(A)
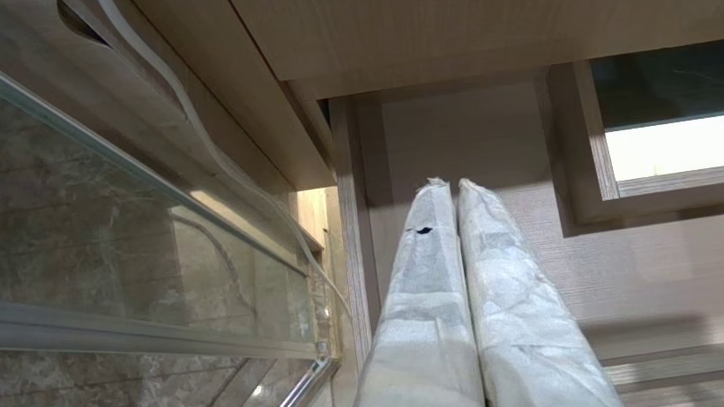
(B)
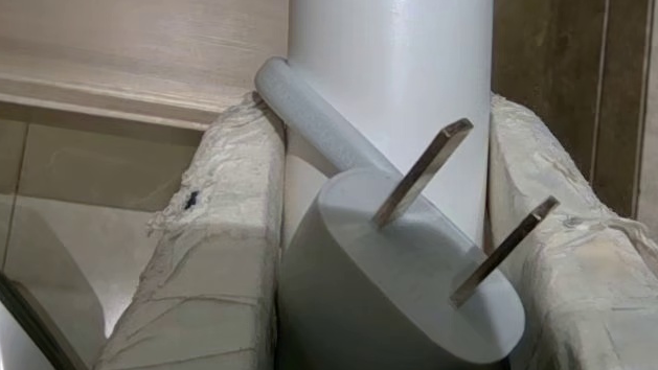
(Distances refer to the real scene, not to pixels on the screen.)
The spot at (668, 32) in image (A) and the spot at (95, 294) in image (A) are 0.501 m apart.
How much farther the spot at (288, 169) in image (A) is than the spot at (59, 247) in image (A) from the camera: 0.367 m.
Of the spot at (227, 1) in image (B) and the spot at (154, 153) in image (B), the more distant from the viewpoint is the spot at (154, 153) in image (B).
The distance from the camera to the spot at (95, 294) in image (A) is 0.346 m.
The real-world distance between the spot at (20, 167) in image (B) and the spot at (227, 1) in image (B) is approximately 0.412 m.
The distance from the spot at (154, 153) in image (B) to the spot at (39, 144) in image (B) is 0.159 m.
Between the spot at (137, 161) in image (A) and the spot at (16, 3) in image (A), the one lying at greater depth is the spot at (137, 161) in image (A).
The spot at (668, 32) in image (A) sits 0.498 m from the camera.
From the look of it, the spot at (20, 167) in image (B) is 0.947 m from the camera.
